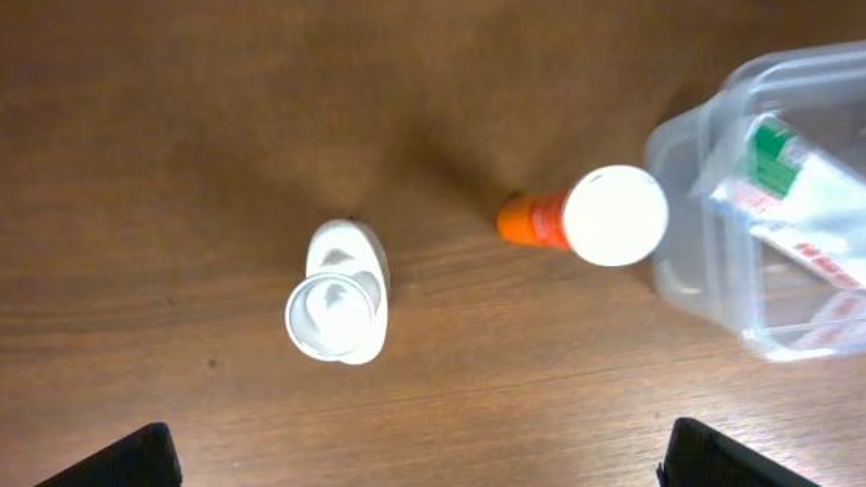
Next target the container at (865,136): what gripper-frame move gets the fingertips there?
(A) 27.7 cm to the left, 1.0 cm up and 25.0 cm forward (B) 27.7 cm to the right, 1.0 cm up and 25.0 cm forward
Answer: (B)
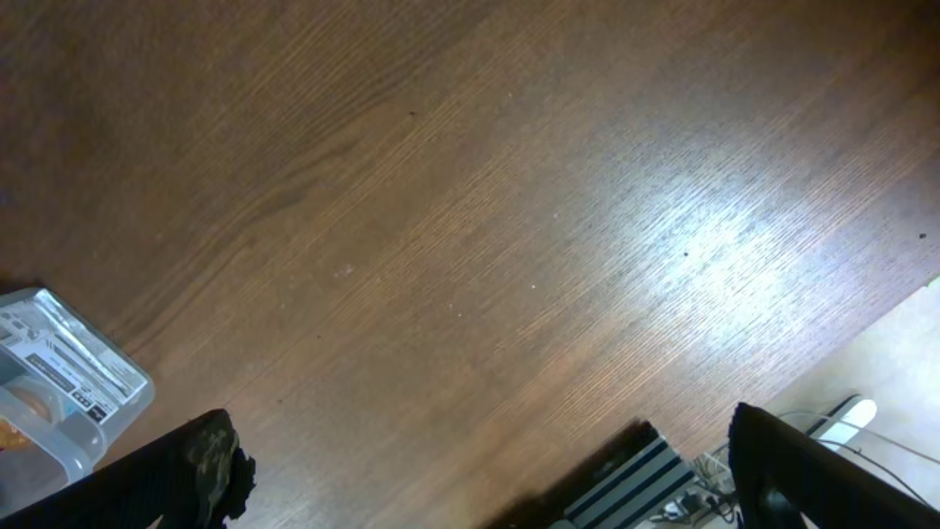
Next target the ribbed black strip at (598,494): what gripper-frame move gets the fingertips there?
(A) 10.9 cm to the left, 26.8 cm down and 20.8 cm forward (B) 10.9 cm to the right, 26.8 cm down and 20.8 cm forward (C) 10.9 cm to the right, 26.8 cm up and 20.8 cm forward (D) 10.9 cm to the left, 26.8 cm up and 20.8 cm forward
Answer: (B)
